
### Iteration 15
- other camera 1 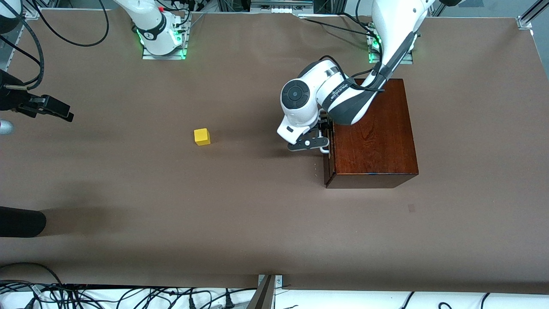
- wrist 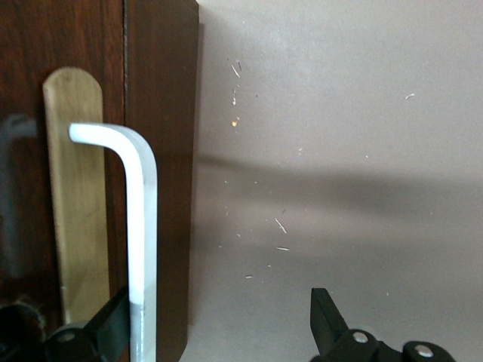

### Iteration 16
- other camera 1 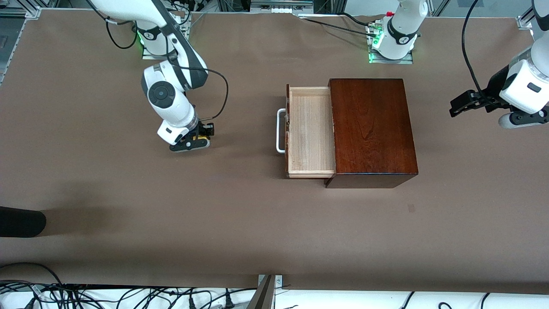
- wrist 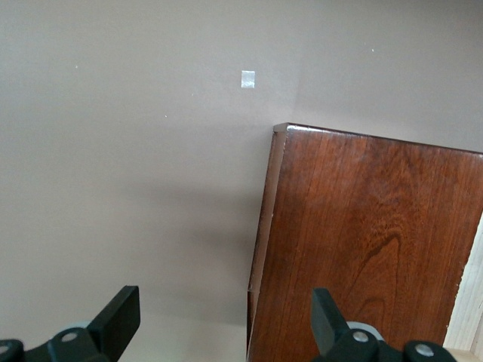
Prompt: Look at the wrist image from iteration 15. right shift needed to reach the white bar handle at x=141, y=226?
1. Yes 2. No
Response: 2

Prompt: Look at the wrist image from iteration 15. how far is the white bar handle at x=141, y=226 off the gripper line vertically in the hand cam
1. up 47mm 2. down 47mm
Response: 1

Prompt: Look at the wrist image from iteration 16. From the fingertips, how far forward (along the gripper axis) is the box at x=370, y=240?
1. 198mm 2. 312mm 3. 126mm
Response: 1

